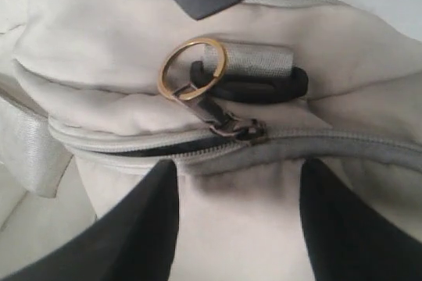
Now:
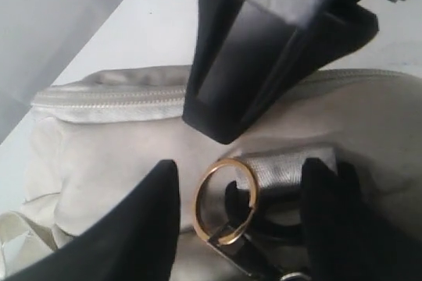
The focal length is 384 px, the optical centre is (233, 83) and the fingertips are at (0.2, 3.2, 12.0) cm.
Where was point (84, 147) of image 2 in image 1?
out of view
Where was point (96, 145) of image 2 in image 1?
out of view
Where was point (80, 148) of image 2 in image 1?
out of view
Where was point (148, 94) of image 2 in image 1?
out of view
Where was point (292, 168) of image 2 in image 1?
[256, 59]
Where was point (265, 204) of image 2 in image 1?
[226, 79]
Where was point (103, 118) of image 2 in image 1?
out of view
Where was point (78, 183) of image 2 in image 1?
[49, 23]
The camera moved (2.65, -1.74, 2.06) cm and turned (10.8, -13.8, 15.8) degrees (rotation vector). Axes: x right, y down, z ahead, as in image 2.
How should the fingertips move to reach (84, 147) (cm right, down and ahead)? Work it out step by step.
In image 1: out of view, so can't triangulate
Estimated depth ≈ 16.1 cm
Right of the camera = (x - centre x) * depth / focal length = (84 - 233) * 16.1 / 384 = -6.2 cm
Down from the camera = (y - centre y) * depth / focal length = (147 - 83) * 16.1 / 384 = 2.7 cm
Offset = (right, down, depth) - fingertips = (-6.2, 2.7, 16.1) - (0.2, 3.2, 12.0) = (-6.4, -0.5, 4.1) cm
If I closed now, would that point be between the fingertips? no
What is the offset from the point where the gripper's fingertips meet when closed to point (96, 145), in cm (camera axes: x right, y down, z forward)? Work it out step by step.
In image 1: out of view, so can't triangulate
Estimated depth ≈ 15.9 cm
Right of the camera = (x - centre x) * depth / focal length = (96 - 233) * 15.9 / 384 = -5.7 cm
Down from the camera = (y - centre y) * depth / focal length = (145 - 83) * 15.9 / 384 = 2.6 cm
Offset = (right, down, depth) - fingertips = (-5.7, 2.6, 15.9) - (0.2, 3.2, 12.0) = (-5.9, -0.6, 3.9) cm
If I closed now, would that point be between the fingertips? no
